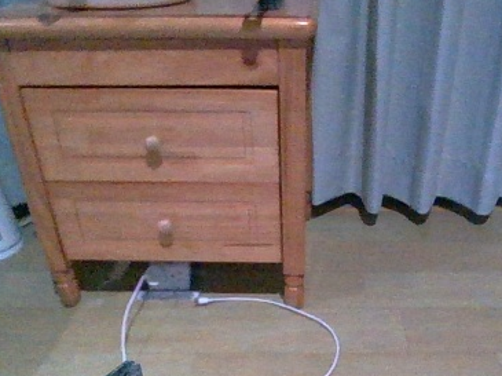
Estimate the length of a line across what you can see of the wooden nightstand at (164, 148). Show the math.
Real span: about 46.3 cm
Opposite edges: (14, 148), (310, 148)
Apparent span = 310 - 14 = 296 px
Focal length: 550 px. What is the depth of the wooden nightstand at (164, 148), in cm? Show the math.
Depth = focal length * real span / apparent span = 550 * 46.3 / 296 = 86.0 cm
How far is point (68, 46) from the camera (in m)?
0.772
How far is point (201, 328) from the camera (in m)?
0.985
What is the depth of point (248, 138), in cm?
85.3
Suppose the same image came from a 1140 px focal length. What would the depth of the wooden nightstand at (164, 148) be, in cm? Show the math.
Depth = focal length * real span / apparent span = 1140 * 46.3 / 296 = 178.3 cm
